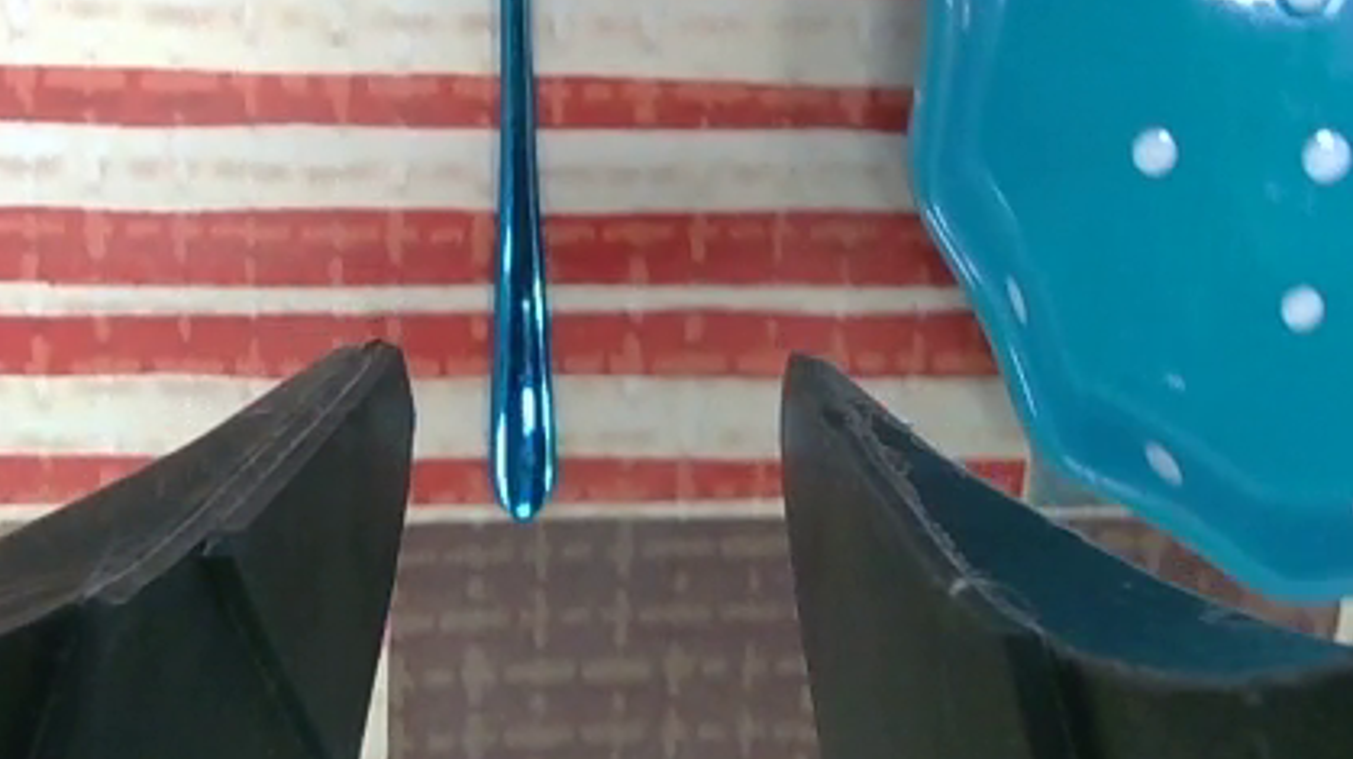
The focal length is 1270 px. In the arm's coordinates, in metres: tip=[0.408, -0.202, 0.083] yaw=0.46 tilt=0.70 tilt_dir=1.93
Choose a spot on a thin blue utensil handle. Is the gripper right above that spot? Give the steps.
Thin blue utensil handle: pixel (521, 379)
Spot straight below the gripper: (564, 249)
Offset right in the image ≈ -0.007 m
Offset up in the image ≈ -0.023 m
Image right, in the arm's axes = (cos(yaw), sin(yaw)) = (cos(0.46), sin(0.46)) = (0.896, 0.444)
Image up, in the arm's axes = (-sin(yaw), cos(yaw)) = (-0.444, 0.896)
Move = offset right × image right + offset up × image up = -0.007 × (0.896, 0.444) + (-0.023) × (-0.444, 0.896) = (0.004, -0.024) m
New position = tip + move = (0.408, -0.202) + (0.004, -0.024) = (0.412, -0.226) m
Length of the move = √(0.004² + (-0.024)²) = 0.024 m
Lined up (within 0.02 m)? 0.024 ≥ 0.02, so no
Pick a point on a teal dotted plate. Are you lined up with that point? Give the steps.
Teal dotted plate: pixel (1273, 114)
Spot straight below the gripper: (564, 249)
Offset right in the image ≈ 0.120 m
Offset up in the image ≈ 0.023 m
Image right, in the arm's axes = (cos(yaw), sin(yaw)) = (cos(0.46), sin(0.46)) = (0.896, 0.444)
Image up, in the arm's axes = (-sin(yaw), cos(yaw)) = (-0.444, 0.896)
Move = offset right × image right + offset up × image up = 0.120 × (0.896, 0.444) + 0.023 × (-0.444, 0.896) = (0.097, 0.074) m
New position = tip + move = (0.408, -0.202) + (0.097, 0.074) = (0.505, -0.128) m
Length of the move = √(0.097² + 0.074²) = 0.122 m
Lined up (within 0.02 m)? 0.122 ≥ 0.02, so no
